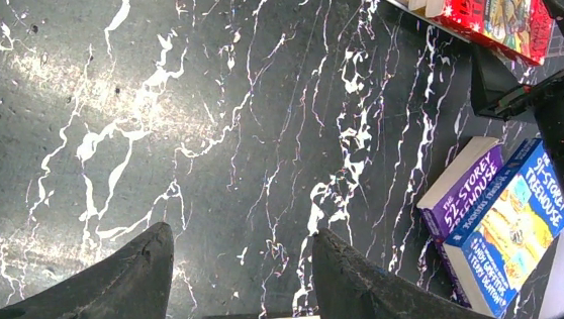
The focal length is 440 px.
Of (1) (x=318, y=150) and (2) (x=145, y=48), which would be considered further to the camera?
(1) (x=318, y=150)

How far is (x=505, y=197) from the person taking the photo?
535mm

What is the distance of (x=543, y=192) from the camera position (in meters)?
0.577

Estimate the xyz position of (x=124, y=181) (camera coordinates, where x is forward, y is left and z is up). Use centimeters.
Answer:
(31.2, 11.5, -1.6)

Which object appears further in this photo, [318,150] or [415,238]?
[415,238]

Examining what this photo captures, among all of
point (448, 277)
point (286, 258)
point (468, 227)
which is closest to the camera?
point (286, 258)

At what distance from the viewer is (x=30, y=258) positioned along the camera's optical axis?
0.278 m

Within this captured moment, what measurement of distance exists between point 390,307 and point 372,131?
1.284 ft

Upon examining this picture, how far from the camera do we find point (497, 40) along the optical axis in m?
0.480

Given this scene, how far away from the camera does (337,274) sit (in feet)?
0.349

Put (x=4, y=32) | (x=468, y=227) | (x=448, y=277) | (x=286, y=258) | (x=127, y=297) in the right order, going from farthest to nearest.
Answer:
(x=448, y=277) → (x=468, y=227) → (x=286, y=258) → (x=4, y=32) → (x=127, y=297)

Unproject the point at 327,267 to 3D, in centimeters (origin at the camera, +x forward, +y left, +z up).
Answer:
(11.8, -1.2, -2.9)

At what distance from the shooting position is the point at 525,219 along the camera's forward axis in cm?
56.0

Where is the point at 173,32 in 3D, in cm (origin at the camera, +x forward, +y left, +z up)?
(32.6, 8.2, 9.4)

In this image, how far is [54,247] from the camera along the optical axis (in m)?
0.286

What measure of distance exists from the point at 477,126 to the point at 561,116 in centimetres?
15.1

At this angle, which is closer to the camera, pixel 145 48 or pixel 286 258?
pixel 145 48

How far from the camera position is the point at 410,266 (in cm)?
51.8

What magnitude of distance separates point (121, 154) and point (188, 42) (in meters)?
0.100

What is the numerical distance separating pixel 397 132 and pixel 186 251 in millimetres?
265

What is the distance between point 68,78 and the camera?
0.284 m

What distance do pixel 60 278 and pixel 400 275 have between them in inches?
14.54

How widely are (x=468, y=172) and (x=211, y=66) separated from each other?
338mm
